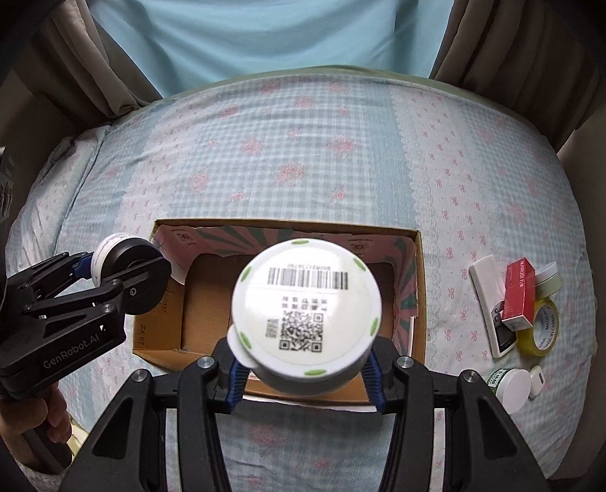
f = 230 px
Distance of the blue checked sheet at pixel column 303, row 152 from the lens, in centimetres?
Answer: 36.5 cm
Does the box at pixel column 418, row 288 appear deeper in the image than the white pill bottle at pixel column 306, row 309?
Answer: Yes
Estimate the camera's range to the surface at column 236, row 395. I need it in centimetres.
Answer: 7.1 cm
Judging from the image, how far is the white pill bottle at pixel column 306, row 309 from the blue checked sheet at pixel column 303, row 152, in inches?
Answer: 13.8 in
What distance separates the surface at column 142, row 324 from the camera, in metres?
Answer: 0.221 m
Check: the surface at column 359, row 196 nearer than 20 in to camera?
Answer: Yes
